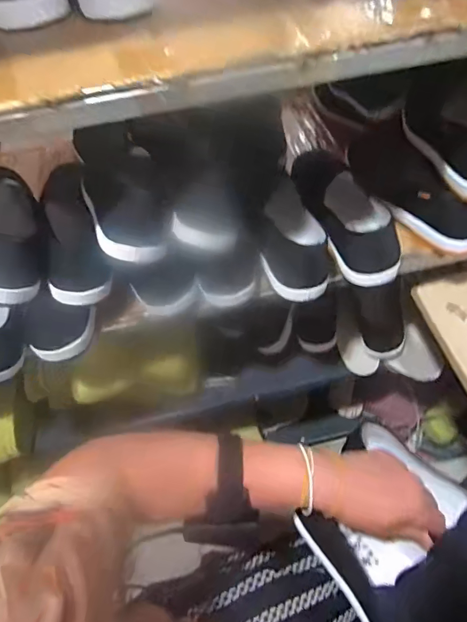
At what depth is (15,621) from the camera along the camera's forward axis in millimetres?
190

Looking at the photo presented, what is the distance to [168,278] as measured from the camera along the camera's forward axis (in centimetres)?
58.8

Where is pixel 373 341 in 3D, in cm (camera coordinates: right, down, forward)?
(26.5, 5.8, 81.0)

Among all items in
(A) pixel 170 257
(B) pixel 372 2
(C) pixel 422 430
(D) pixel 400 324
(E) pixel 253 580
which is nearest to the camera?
(B) pixel 372 2

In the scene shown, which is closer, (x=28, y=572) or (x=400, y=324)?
(x=28, y=572)

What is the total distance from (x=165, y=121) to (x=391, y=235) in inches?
12.73

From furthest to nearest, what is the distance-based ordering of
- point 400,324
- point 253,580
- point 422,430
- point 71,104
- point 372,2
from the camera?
point 422,430 > point 400,324 > point 253,580 > point 372,2 > point 71,104

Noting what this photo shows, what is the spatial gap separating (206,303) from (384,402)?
72.5 cm

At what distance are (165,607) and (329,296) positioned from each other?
566 millimetres

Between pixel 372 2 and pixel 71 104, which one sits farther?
pixel 372 2

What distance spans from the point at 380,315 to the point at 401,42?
20.68 inches

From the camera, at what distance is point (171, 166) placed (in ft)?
1.888

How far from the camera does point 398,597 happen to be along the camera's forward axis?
1.183 ft

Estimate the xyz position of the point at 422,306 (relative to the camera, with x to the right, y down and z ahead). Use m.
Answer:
(0.282, -0.007, 0.637)

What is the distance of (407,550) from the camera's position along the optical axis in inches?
15.73

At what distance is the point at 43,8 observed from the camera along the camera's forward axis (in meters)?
0.428

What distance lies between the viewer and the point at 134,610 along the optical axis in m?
0.441

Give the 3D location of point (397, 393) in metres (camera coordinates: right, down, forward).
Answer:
(0.404, 0.204, 1.052)

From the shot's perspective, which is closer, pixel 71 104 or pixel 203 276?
pixel 71 104

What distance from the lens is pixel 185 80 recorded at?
0.343m

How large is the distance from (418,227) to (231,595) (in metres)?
0.508

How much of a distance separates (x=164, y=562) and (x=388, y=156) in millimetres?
785

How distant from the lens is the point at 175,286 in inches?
23.24
